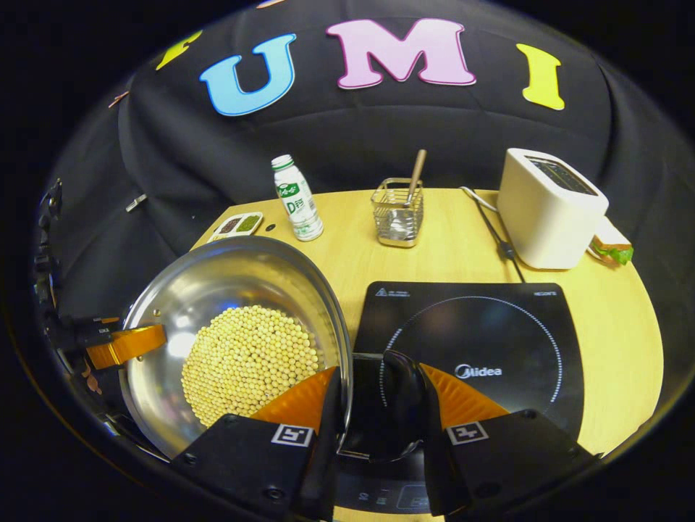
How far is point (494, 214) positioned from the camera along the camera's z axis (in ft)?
1.419

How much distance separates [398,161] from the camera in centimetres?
64.5

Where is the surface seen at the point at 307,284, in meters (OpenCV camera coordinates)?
(-0.032, 0.021, 0.181)

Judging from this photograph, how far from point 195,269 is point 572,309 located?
51.9 cm

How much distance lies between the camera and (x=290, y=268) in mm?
191

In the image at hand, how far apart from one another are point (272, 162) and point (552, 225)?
1.564 ft

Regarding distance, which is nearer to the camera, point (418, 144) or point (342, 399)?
point (342, 399)

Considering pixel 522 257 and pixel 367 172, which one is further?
pixel 367 172

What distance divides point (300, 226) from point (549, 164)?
1.719 feet

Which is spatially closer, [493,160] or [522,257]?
[522,257]

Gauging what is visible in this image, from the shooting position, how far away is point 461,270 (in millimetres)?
349

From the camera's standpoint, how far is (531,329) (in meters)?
0.196

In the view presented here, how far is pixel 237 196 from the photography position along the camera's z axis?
77.1cm

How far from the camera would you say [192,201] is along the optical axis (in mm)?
738

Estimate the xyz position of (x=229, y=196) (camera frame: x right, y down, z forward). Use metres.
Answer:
(-0.449, -0.269, 0.766)

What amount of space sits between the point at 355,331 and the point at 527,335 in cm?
22.7

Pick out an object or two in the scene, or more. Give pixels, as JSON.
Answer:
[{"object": "black glass induction cooktop", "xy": [491, 341]}, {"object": "dotted ring", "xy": [534, 333]}, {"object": "wooden bench", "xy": [607, 326]}]

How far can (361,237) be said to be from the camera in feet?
1.554
